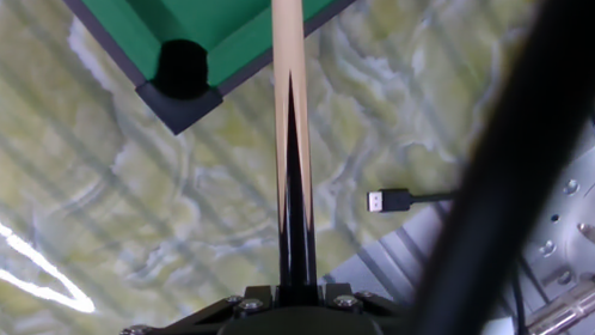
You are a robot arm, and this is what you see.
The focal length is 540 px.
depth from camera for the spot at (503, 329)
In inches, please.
17.0 inches
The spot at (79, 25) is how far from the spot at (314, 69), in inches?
6.8 inches
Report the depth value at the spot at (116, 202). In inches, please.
17.3 inches
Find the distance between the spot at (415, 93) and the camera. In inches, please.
17.3 inches
